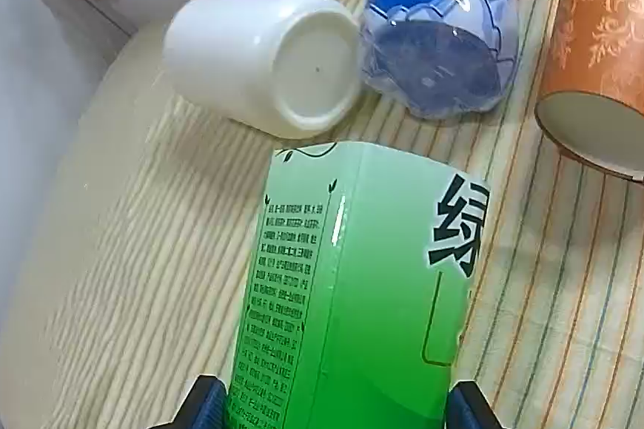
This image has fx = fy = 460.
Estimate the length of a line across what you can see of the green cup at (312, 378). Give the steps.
Actual size ≈ 5.2 cm
Endpoints: (234, 363), (444, 405)
Size in the image = √((444 − 234)² + (405 − 363)²) = 214 px
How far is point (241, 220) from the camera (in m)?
0.232
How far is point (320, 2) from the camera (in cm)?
17.6
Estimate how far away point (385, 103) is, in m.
0.213
